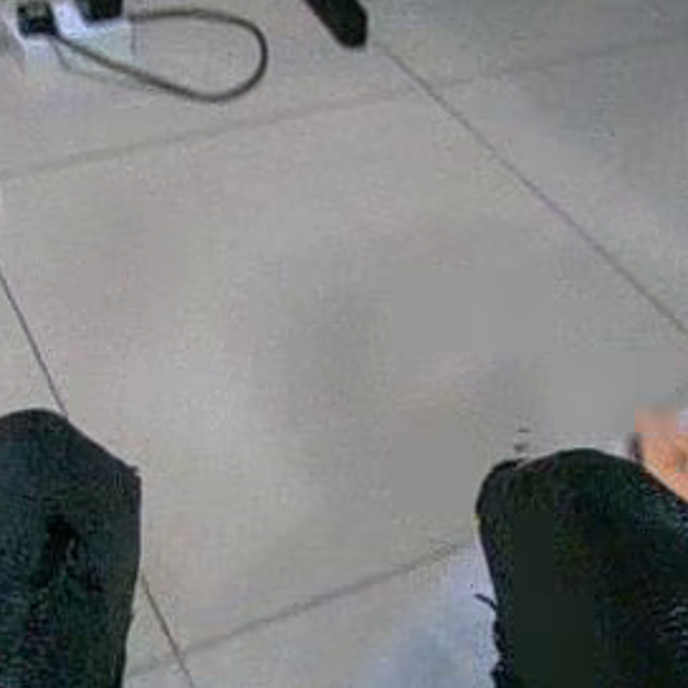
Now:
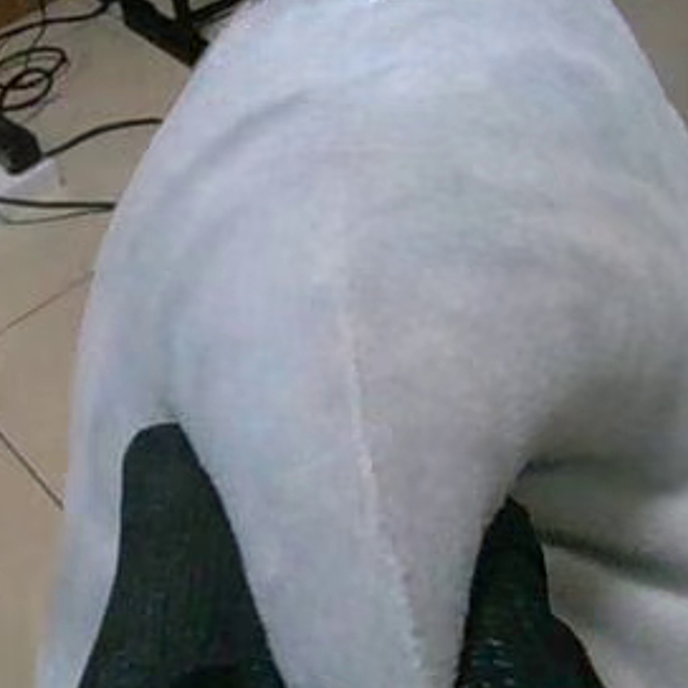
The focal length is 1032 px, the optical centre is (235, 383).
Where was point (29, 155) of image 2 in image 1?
[109, 10]
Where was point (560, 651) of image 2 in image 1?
on the gripper
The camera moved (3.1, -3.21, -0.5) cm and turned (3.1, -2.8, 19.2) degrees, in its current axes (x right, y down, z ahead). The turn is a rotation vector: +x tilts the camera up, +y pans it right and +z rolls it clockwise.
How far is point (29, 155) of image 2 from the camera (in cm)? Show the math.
Match in image 1: (109, 10)
Lens distortion: small
Without the rotation = (109, 10) rotated by (-3.1, 2.8, -19.2) degrees = (57, 125)
Shift in y = 125 - 155 = -30 px
Pixels from centre = 125 - 383 = -258 px
Depth = (focal length * move down - pixels from centre * move ahead) / shift = (1032 * (-3.21) - (-258) * (-0.5)) / (-30) = (-3312.72 - 129) / (-30) = -3441.72 / (-30) = 114.7 cm
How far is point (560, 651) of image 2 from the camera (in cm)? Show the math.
Match in image 1: it moves with the camera, so can't triangulate
Depth ~ 6.1 cm
